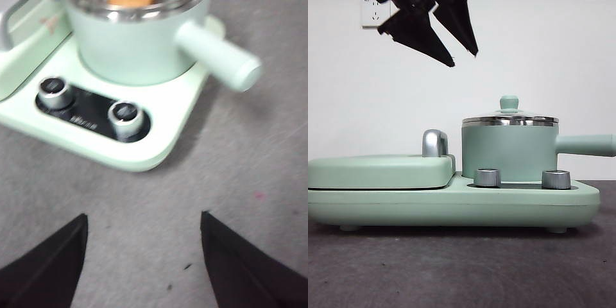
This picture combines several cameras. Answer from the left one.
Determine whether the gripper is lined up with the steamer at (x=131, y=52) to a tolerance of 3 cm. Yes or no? no
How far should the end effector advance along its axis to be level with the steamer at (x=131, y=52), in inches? About 7.8 in along the axis.
